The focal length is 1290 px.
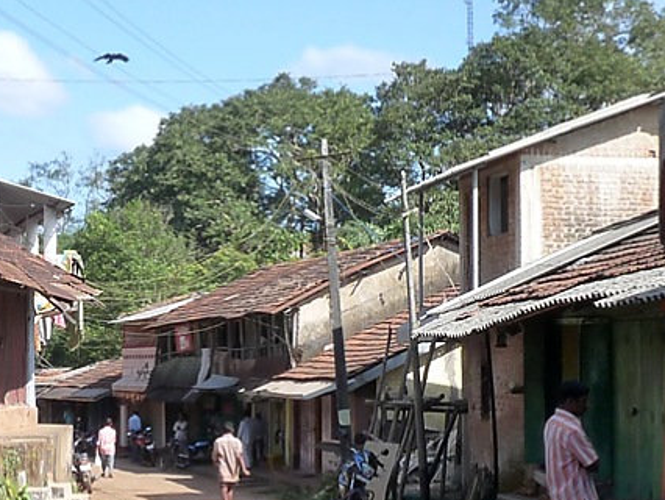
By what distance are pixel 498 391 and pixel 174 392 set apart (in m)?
20.7

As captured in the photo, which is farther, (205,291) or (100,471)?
(205,291)

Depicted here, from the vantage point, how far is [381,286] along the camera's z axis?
32822mm

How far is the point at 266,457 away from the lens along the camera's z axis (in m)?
35.2

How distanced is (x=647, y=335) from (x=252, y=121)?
3747cm

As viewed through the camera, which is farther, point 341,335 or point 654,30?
point 654,30

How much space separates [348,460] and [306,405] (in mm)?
12689

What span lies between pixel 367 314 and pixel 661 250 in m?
18.8

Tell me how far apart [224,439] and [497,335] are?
6.66 meters

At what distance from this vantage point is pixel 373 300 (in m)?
32.7

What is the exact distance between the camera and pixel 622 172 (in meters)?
20.0

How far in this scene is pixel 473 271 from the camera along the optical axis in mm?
20705

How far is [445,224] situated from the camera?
39788 millimetres

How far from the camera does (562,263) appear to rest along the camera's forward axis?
16927 millimetres

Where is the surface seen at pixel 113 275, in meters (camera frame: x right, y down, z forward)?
(-7.73, 0.90, 45.12)

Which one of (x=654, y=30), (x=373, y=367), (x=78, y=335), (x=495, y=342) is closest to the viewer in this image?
(x=495, y=342)

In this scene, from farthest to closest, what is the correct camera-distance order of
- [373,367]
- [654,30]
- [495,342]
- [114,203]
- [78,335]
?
[114,203] > [654,30] > [373,367] > [78,335] > [495,342]

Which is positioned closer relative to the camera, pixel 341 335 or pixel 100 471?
pixel 341 335

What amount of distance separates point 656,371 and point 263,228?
3515cm

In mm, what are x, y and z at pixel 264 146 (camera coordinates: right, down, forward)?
(-2679, -4080, 50949)

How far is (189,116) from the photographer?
172 ft

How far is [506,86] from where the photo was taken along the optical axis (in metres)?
40.2

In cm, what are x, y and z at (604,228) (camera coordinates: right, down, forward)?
(397, -30, 1932)
